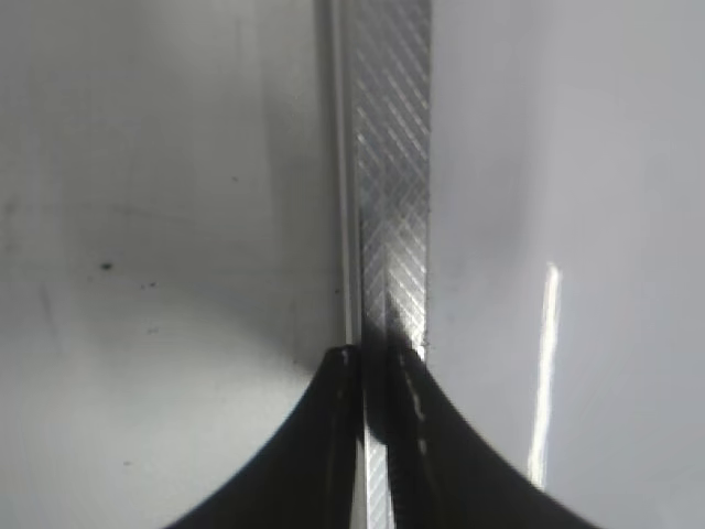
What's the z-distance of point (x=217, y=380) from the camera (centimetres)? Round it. ~14 cm
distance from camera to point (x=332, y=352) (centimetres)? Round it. ~11 cm
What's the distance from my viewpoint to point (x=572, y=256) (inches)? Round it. ~6 in
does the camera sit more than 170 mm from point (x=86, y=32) no
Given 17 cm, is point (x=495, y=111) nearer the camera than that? yes
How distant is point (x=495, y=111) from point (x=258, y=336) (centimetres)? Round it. ~8 cm
